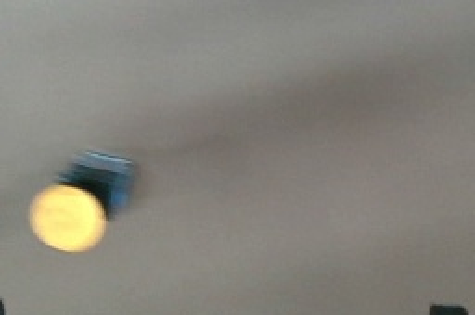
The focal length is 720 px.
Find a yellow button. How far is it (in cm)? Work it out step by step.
Location: (67, 217)
Opposite edges: (30, 218), (106, 218)
Span in the image = 106 - 30 = 76 px
Physical span: about 4.4 cm
Distance = focal length * physical span / span in the image = 720 * 4.4 / 76 = 41.7 cm
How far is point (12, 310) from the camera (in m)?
0.508
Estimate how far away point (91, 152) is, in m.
0.483
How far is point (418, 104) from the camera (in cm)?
47.3
